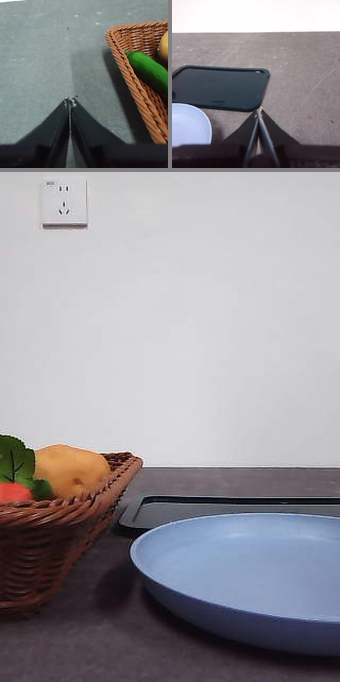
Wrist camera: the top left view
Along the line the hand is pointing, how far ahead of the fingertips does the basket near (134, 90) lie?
8.4 centimeters.
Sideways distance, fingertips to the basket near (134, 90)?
7.0 centimeters right.
